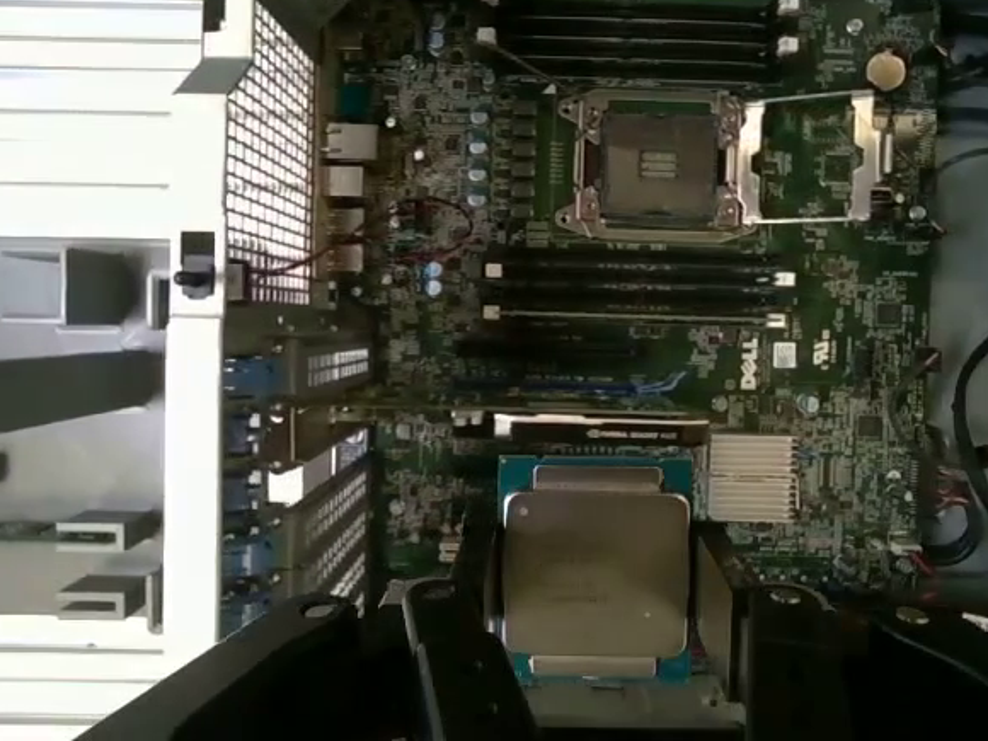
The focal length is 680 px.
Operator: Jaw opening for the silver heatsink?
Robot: 4.5cm
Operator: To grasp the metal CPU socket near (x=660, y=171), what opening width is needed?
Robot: 5.8cm
